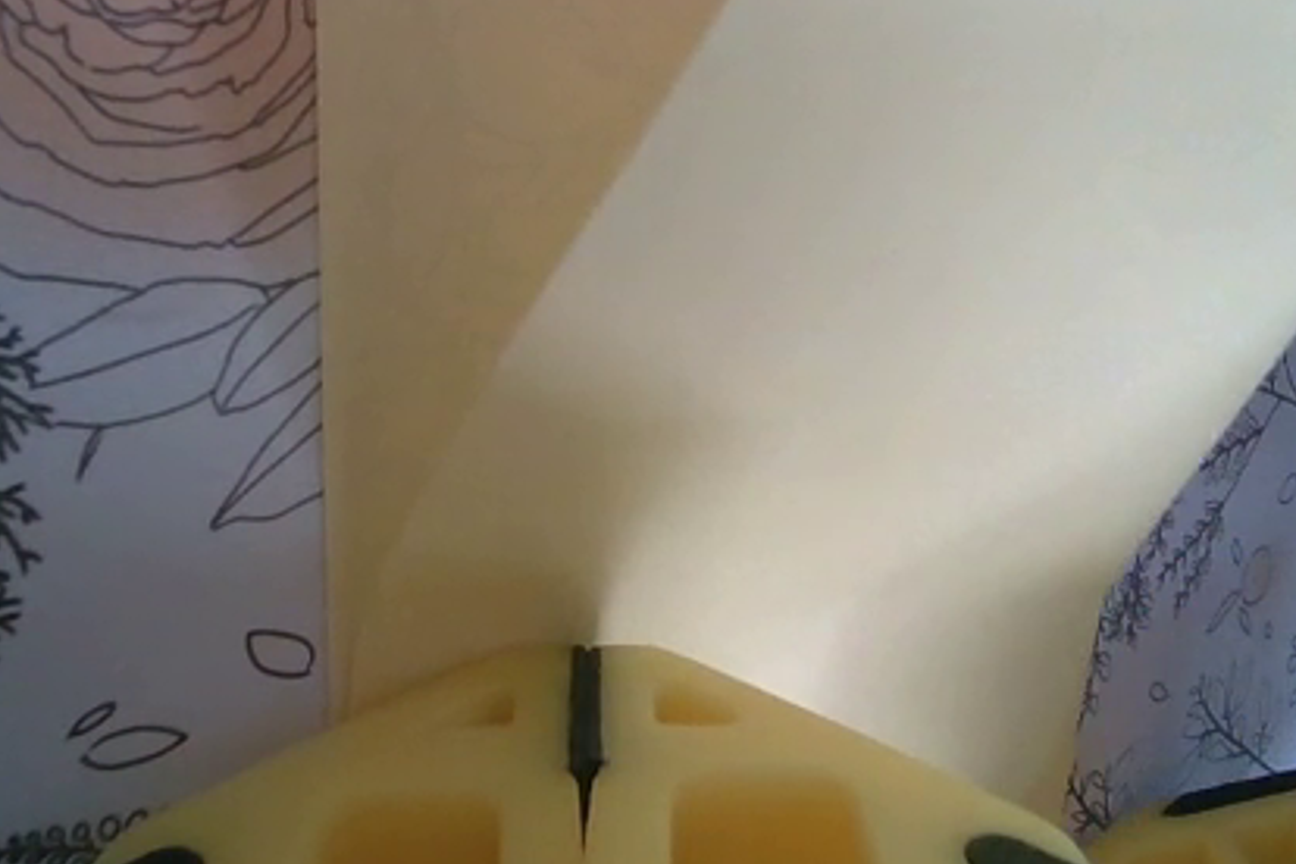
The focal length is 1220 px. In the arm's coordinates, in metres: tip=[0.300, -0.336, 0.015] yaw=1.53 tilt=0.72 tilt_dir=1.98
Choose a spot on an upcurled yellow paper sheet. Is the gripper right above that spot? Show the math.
Upcurled yellow paper sheet: at (975, 336)
Spot straight below the gripper: (563, 693)
Error right in the image ≈ 0.039 m
Error up in the image ≈ 0.024 m
Image right, in the arm's axes = (cos(yaw), sin(yaw)) = (cos(1.53), sin(1.53)) = (0.041, 0.999)
Image up, in the arm's axes = (-sin(yaw), cos(yaw)) = (-0.999, 0.041)
Move = error right · image right + error up · image up = 0.039 · (0.041, 0.999) + 0.024 · (-0.999, 0.041) = (-0.022, 0.040) m
Goal = tip + move = (0.300, -0.336) + (-0.022, 0.040) = (0.278, -0.296) m
Distance to move = √((-0.022)² + 0.040²) = 0.046 m
Lined up (within 0.02 m)? 0.046 ≥ 0.02, so no
